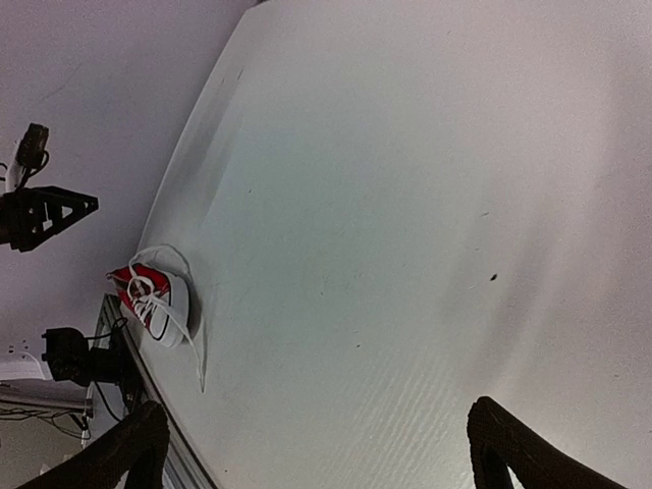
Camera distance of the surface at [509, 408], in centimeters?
17 cm

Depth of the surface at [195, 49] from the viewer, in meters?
0.64 m

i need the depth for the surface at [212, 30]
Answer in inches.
25 in

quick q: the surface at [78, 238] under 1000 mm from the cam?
yes

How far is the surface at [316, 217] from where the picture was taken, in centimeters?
32 cm

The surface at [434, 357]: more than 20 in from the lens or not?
no

